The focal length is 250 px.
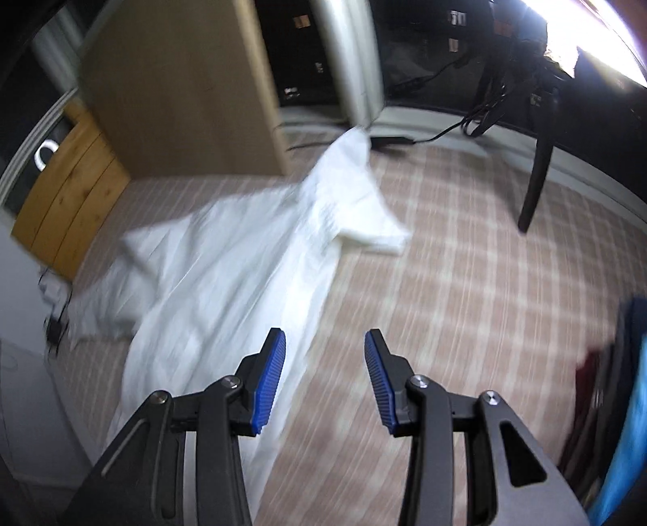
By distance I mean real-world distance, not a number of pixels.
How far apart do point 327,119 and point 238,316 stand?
32.9 cm

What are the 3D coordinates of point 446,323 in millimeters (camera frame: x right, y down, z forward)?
(118, 50, 212)

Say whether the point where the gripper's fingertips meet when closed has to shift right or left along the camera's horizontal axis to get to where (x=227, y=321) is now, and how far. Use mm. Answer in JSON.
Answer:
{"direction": "left", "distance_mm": 105}

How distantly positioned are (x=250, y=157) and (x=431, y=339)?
0.315 meters

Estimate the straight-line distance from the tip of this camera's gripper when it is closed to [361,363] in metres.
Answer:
0.103

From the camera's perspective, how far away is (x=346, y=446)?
18.1 cm

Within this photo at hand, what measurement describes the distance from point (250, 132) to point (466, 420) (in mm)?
337

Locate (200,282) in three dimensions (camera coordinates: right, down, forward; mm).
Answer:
(-151, 15, 285)

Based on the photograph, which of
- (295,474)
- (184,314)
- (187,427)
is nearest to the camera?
(187,427)

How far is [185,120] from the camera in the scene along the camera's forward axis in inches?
10.43

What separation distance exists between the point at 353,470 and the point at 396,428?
16.7 centimetres

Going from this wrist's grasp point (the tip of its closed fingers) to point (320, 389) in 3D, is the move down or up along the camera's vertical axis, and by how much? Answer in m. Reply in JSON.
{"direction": "down", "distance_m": 0.072}

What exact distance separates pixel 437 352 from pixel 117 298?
1.489 ft

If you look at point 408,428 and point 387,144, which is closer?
point 408,428

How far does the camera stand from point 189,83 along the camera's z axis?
214 millimetres

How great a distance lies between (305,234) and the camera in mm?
269

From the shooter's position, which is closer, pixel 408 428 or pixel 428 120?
pixel 408 428

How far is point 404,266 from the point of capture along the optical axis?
0.245 meters

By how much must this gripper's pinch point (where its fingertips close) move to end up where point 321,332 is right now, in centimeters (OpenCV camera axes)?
(-0.2, 2.3, 10.4)

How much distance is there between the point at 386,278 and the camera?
9.60 inches

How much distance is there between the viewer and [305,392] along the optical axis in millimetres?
210

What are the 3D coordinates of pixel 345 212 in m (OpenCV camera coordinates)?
(0.026, -0.065, 0.278)

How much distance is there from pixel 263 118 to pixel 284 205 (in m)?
0.114

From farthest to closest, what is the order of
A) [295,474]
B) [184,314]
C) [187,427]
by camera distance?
[184,314] → [295,474] → [187,427]

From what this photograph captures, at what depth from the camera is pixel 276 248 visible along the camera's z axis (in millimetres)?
277

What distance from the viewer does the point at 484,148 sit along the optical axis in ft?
0.976

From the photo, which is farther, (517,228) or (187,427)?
(517,228)
